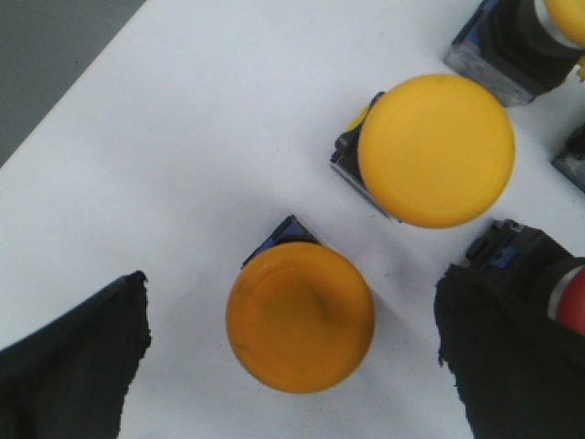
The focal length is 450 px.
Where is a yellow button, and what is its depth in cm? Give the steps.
Location: (301, 317)
Edges: (242, 267), (356, 367)
Apparent span = √((356 − 242)² + (367 − 267)²) = 152 px
Real span ≈ 3.8 cm
Distance from the camera = focal length × real span ÷ apparent span = 450 × 3.8 ÷ 152 = 11.2 cm
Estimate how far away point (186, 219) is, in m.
0.188
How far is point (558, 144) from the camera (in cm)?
18.5
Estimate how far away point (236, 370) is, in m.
0.189
